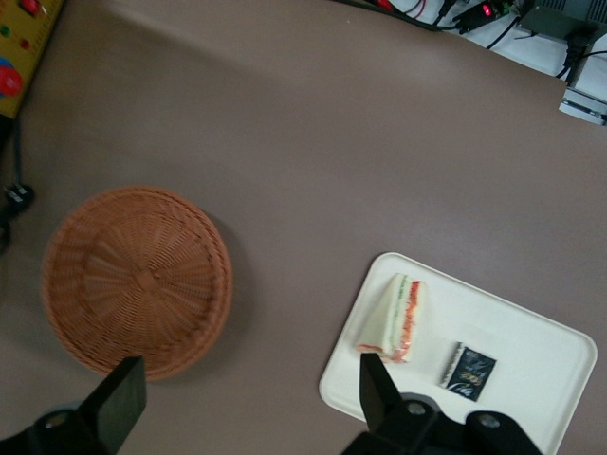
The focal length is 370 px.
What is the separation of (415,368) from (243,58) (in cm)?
57.6

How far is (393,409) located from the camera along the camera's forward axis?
0.11 metres

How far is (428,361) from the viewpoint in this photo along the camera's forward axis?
1.914ft

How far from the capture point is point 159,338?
58.3cm

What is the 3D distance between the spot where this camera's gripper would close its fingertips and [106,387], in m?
0.07

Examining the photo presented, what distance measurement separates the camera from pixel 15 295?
60.7 centimetres

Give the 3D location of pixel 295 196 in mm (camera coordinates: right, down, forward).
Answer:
(-17, -58, 596)

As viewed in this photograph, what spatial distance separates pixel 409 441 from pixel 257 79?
60.6cm

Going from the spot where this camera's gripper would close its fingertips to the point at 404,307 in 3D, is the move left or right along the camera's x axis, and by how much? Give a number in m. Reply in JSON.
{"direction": "right", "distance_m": 0.157}

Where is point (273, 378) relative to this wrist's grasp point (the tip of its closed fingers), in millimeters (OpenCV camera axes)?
(-40, 184, 428)

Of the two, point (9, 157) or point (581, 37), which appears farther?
point (9, 157)

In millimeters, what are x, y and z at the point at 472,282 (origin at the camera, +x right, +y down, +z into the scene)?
(266, 81, 584)

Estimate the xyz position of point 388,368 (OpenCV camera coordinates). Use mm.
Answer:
(131, 217, 584)

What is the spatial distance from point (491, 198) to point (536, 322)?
20.9 cm

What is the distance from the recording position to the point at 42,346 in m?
0.60

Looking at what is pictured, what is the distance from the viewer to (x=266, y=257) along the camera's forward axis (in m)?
0.59

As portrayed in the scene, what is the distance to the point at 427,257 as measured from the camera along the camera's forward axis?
587 mm

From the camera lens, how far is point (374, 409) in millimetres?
126

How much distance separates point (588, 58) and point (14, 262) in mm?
987

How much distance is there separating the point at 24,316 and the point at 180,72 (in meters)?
0.48

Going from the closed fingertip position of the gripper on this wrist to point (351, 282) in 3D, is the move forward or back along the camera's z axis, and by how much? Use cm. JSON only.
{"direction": "forward", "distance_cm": 42.7}

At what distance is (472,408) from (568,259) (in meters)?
0.28

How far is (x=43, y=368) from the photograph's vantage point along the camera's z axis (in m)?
0.60
